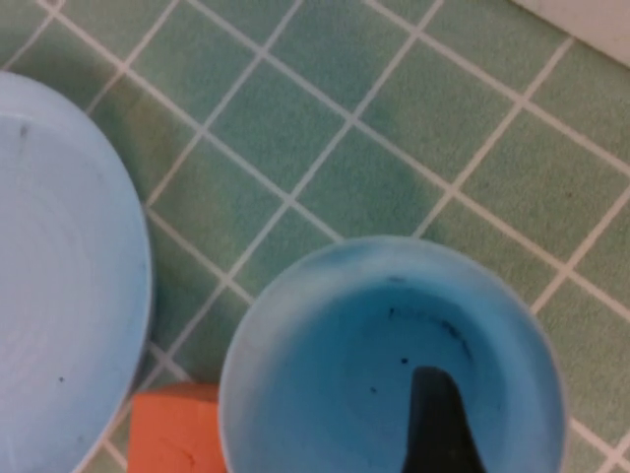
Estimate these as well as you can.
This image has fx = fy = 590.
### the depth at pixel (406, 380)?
The camera sees pixel (406, 380) at a depth of 20.7cm.

